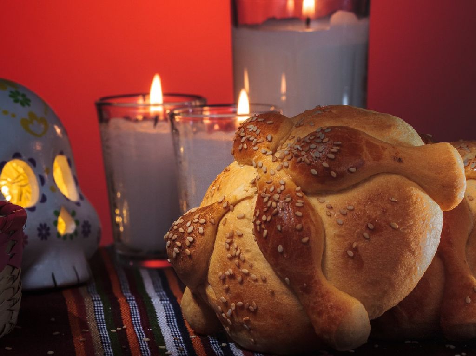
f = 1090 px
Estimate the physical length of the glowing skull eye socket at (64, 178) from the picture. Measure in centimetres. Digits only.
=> 2.4
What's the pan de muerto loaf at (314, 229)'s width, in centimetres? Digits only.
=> 12.7
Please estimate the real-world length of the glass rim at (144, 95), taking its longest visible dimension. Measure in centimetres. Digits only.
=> 6.1
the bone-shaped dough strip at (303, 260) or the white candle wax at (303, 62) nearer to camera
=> bone-shaped dough strip
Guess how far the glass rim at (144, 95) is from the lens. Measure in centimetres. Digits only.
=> 62.2
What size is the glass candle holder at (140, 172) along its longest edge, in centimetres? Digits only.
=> 9.2
